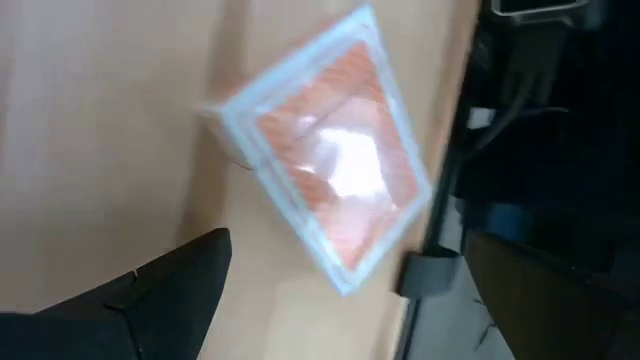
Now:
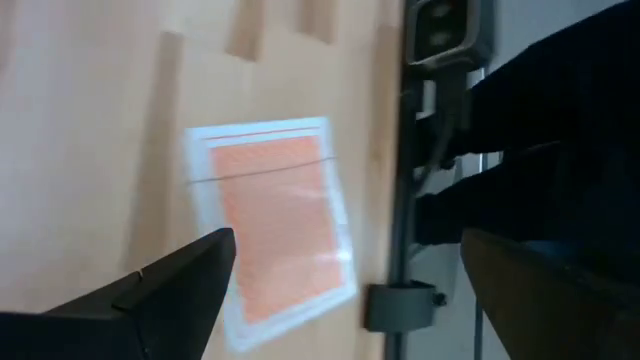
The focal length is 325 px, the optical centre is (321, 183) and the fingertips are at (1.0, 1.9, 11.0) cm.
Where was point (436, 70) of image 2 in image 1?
[525, 27]
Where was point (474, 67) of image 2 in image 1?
[573, 30]
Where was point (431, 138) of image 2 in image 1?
[496, 103]
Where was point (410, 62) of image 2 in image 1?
[496, 11]
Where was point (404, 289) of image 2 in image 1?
[435, 258]
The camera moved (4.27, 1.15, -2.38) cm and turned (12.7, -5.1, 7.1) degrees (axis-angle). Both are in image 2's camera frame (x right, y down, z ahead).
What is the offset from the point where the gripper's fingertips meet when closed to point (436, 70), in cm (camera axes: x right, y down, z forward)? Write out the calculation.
Same point in image 1: (525, 27)
Lens distortion: small
Corrected for the turn = (525, 27) rotated by (-12.7, 5.1, -7.1) degrees = (531, 78)
Parallax in x = 531 - 436 = 95 px
Pixels from centre = 531 - 321 = 210 px
Depth = (focal length × move right - pixels from centre × move ahead) / parallax = (325 × 4.27 - 210 × (-2.38)) / 95 = (1387.75 - (-499.8)) / 95 = 1887.55 / 95 = 19.9 cm
Right of the camera = (x - centre x) × depth / focal length = (436 - 321) × 19.9 / 325 = 7.0 cm
Down from the camera = (y - centre y) × depth / focal length = (70 - 183) × 19.9 / 325 = -6.9 cm
Offset = (right, down, depth) - fingertips = (7.0, -6.9, 19.9) - (1.0, 1.9, 11.0) = (6.0, -8.8, 8.9) cm
Between the fingers? no
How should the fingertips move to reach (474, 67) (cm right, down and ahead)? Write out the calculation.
Same point in image 1: (573, 30)
Lens distortion: small
Corrected for the turn = (573, 30) rotated by (-12.7, 5.1, -7.1) degrees = (581, 73)
Parallax in x = 581 - 474 = 107 px
Pixels from centre = 581 - 321 = 260 px
Depth = (focal length × move right - pixels from centre × move ahead) / parallax = (325 × 4.27 - 260 × (-2.38)) / 107 = (1387.75 - (-618.8)) / 107 = 2006.55 / 107 = 18.8 cm
Right of the camera = (x - centre x) × depth / focal length = (474 - 321) × 18.8 / 325 = 8.9 cm
Down from the camera = (y - centre y) × depth / focal length = (67 - 183) × 18.8 / 325 = -6.7 cm
Offset = (right, down, depth) - fingertips = (8.9, -6.7, 18.8) - (1.0, 1.9, 11.0) = (7.9, -8.6, 7.8) cm
Between the fingers? no
